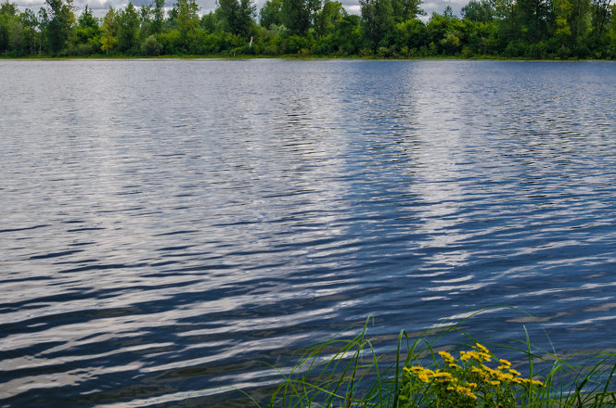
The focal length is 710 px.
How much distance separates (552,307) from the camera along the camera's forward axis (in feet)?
36.9

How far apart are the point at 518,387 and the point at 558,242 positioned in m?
7.93

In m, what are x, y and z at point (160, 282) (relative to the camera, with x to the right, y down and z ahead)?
(-2.52, 1.34, 12.19)

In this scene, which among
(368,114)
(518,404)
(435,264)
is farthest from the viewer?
(368,114)

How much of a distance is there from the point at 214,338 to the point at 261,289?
2235 mm

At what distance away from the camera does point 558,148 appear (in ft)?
95.8

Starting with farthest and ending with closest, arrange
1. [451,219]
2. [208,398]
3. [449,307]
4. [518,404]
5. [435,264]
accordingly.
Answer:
[451,219] → [435,264] → [449,307] → [208,398] → [518,404]

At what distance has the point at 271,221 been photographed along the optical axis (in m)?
16.8

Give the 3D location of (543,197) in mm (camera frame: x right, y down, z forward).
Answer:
(6374, -181, 19743)

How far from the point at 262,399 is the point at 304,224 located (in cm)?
857

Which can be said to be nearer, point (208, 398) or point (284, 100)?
point (208, 398)

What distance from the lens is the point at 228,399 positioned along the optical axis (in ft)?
26.6

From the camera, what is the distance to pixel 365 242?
15042 mm

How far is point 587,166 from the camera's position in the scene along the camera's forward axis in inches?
980

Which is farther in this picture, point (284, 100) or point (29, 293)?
point (284, 100)

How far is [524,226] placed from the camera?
54.2 feet

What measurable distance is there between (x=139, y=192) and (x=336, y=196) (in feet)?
18.0

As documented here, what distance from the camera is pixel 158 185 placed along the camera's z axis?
20.7m

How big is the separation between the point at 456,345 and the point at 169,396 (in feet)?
12.6

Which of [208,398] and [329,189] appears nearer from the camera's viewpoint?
[208,398]

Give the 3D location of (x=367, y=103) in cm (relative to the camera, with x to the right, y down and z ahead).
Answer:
(442, -748, 5285)

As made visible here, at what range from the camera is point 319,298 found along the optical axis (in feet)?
38.2

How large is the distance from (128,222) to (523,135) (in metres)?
22.4
